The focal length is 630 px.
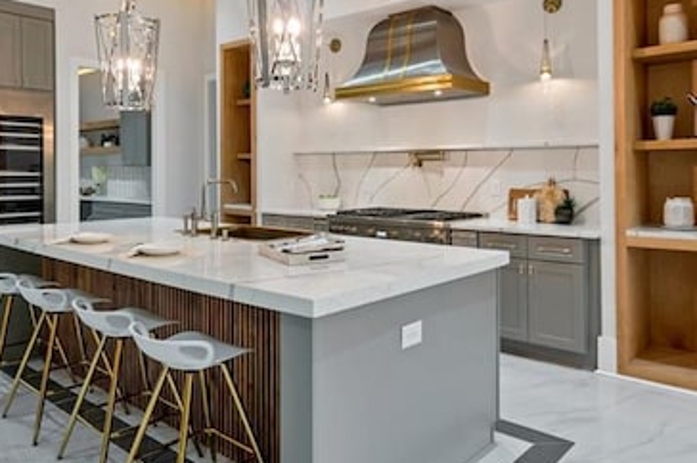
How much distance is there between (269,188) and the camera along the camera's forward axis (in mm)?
6107

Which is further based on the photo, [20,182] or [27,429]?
[20,182]

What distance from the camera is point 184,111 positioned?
7.60 metres

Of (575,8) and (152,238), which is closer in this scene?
(152,238)

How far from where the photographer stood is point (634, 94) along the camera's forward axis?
3.82 m

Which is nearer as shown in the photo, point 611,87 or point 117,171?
point 611,87

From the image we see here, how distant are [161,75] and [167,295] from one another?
4.79 m

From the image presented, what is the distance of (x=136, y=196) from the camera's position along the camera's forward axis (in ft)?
26.2

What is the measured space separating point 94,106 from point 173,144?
2832 mm

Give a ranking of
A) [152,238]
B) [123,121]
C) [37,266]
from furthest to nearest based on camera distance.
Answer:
1. [123,121]
2. [37,266]
3. [152,238]

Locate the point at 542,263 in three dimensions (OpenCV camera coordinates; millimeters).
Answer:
(1270, 196, 4098)

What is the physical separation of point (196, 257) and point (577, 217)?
2.95m

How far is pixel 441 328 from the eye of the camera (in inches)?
103

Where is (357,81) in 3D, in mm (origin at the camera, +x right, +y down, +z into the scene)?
(73, -1261, 5125)

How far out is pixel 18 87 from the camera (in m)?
6.07

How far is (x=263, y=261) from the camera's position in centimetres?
264

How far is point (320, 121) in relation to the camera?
20.4 feet

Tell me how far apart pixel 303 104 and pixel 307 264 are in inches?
161

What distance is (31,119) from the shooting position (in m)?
6.22

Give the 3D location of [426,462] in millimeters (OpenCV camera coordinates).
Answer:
(306, 897, 2546)

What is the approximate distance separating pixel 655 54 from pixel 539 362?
2.09m

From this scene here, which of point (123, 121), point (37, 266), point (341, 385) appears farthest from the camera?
point (123, 121)

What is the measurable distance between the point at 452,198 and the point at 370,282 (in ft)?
10.7
